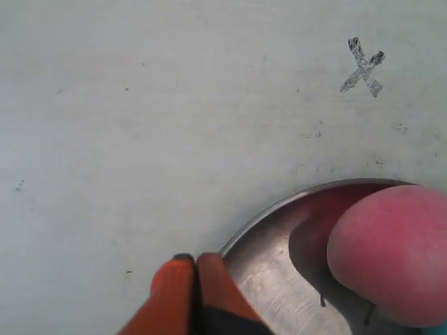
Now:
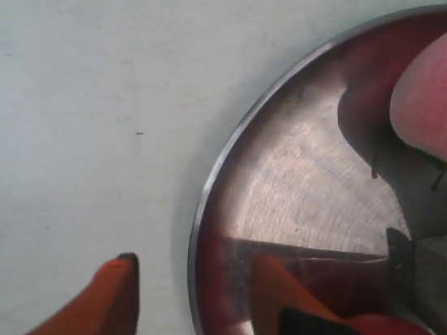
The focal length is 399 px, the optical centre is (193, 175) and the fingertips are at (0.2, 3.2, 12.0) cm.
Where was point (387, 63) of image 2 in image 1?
[324, 218]
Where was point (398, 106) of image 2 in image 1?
[332, 245]
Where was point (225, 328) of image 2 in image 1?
out of view
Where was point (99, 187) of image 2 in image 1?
[92, 318]
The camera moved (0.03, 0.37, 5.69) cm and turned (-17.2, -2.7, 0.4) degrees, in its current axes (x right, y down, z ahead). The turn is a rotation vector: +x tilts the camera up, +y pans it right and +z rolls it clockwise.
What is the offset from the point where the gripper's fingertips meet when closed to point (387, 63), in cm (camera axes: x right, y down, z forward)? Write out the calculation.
Match in image 1: (324, 218)
Lens distortion: small
Without the rotation = (324, 218) rotated by (17.2, 2.7, -0.4) degrees = (347, 96)
Shift in x = 347 - 387 = -40 px
Pixels from centre = 347 - 193 = 154 px
Depth = (focal length * move right - pixels from centre * move ahead) / shift = (399 * 0.03 - 154 * 5.69) / (-40) = (11.97 - 876.26) / (-40) = -864.29 / (-40) = 21.6 cm
Right of the camera = (x - centre x) * depth / focal length = (387 - 193) * 21.6 / 399 = 10.5 cm
Down from the camera = (y - centre y) * depth / focal length = (63 - 175) * 21.6 / 399 = -6.1 cm
Offset = (right, down, depth) - fingertips = (10.5, -6.1, 21.6) - (0.2, 3.2, 12.0) = (10.3, -9.3, 9.6) cm
Between the fingers? no
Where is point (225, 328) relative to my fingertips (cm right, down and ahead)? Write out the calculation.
Match in image 1: out of view, so can't triangulate
Depth ~ 23.1 cm
Right of the camera = (x - centre x) * depth / focal length = (225 - 193) * 23.1 / 399 = 1.9 cm
Down from the camera = (y - centre y) * depth / focal length = (328 - 175) * 23.1 / 399 = 8.9 cm
Offset = (right, down, depth) - fingertips = (1.9, 8.9, 23.1) - (0.2, 3.2, 12.0) = (1.7, 5.7, 11.1) cm
Between the fingers? no
